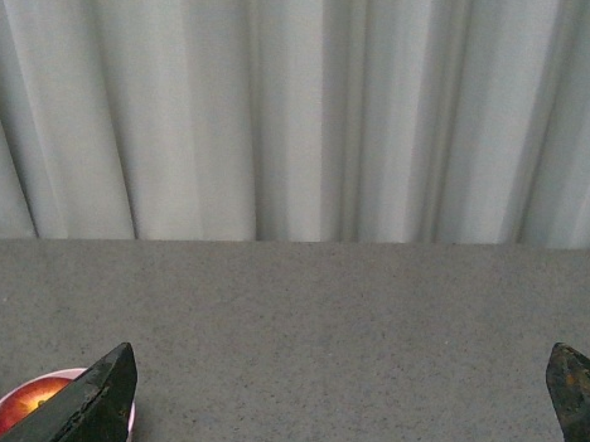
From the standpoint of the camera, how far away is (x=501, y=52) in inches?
24.39

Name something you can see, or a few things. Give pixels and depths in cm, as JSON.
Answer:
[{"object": "pale curtain", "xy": [290, 86], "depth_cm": 62.8}]

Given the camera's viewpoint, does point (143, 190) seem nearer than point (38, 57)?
No

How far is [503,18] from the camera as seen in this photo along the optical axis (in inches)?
23.72

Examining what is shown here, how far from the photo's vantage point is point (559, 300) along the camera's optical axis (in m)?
0.596

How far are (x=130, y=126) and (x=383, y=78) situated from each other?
329mm

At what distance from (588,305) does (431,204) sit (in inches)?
9.54

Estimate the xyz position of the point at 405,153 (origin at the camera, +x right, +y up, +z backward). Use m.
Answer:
(0.146, 0.089, -0.669)

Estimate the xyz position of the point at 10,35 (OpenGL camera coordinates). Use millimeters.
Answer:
(-332, 216, -588)

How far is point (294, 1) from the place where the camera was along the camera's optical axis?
22.70 inches

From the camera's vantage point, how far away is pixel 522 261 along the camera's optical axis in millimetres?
673

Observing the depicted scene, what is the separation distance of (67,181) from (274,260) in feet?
0.962

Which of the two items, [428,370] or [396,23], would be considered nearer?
[428,370]

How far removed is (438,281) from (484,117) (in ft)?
0.738

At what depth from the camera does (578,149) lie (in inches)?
26.45

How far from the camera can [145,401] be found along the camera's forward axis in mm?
456

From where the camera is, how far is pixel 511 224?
28.65 inches

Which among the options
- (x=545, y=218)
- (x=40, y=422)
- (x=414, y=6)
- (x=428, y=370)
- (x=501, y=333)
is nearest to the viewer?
(x=40, y=422)
